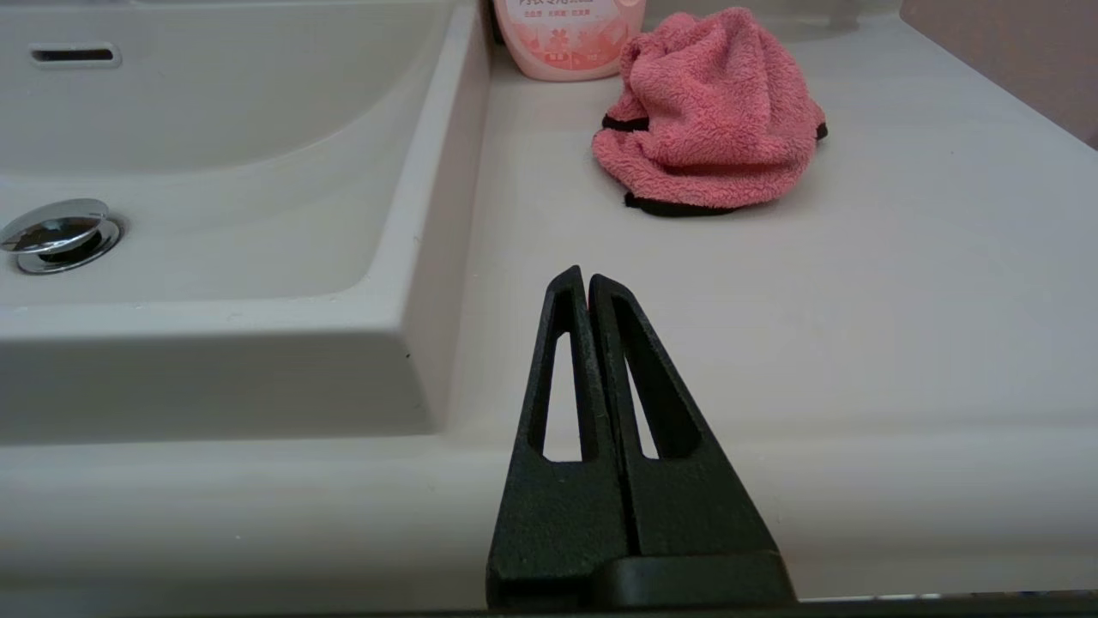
<question>The towel at (708, 112) less wide than 0.07 m?</question>
<answer>no</answer>
<question>Where along the depth axis is the towel at (708, 112), counting from the camera (m)?</question>
<answer>~0.283 m</answer>
